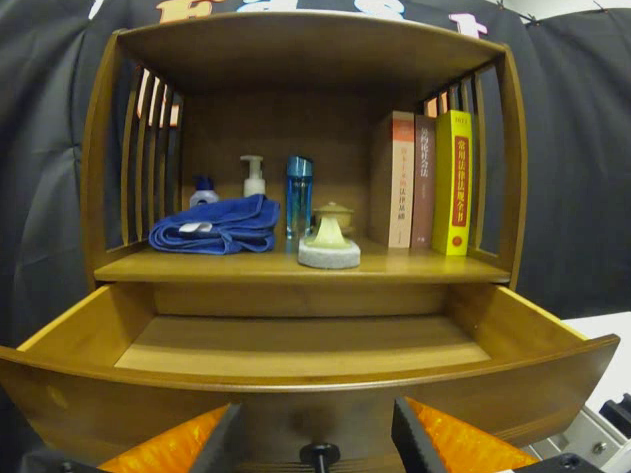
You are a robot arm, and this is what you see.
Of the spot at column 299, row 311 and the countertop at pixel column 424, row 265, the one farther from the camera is the spot at column 299, row 311.
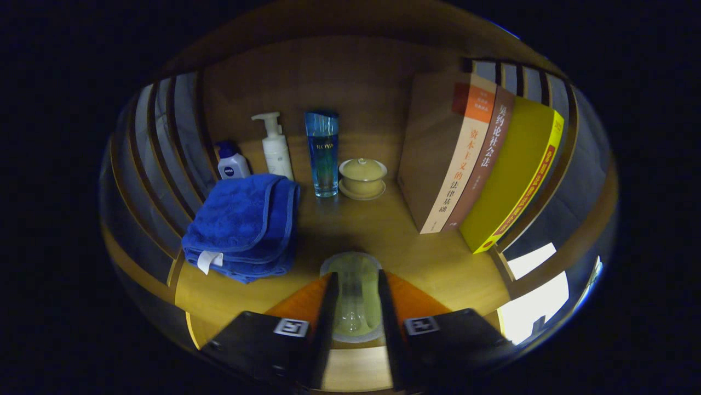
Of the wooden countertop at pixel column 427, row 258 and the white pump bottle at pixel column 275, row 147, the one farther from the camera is the white pump bottle.
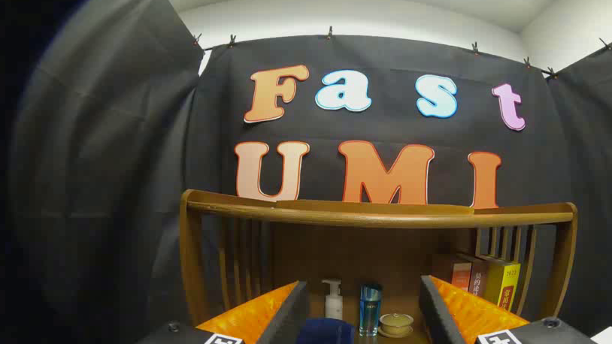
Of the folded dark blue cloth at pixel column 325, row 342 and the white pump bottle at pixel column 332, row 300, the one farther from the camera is the white pump bottle.
